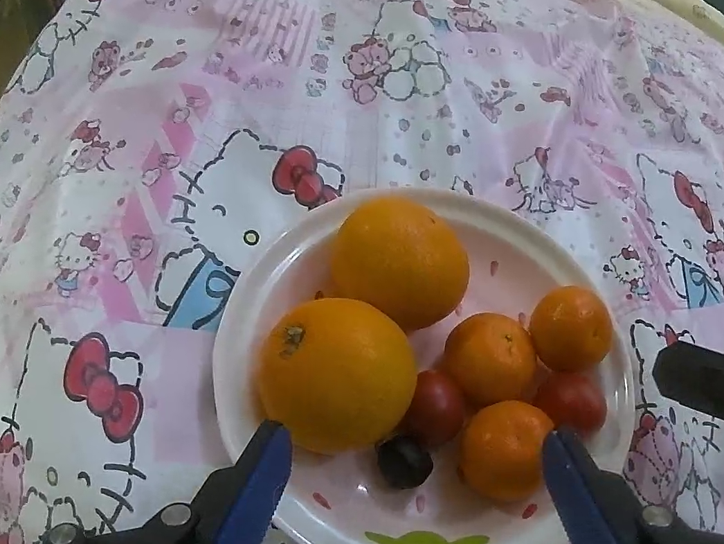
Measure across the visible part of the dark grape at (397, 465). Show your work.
Actual size ~ 2.3 cm
Endpoints: (380, 475), (427, 449)
Size in pixels = sqrt((427 - 380)**2 + (475 - 449)**2) = 54 px
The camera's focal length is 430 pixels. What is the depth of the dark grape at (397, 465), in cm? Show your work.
Depth = focal length * actual size / size in pixels = 430 * 2.3 / 54 = 18.3 cm
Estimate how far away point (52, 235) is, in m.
0.158
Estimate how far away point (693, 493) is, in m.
0.197
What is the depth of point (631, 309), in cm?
23.3
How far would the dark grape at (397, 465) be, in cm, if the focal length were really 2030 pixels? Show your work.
Depth = focal length * actual size / size in pixels = 2030 * 2.3 / 54 = 86.5 cm
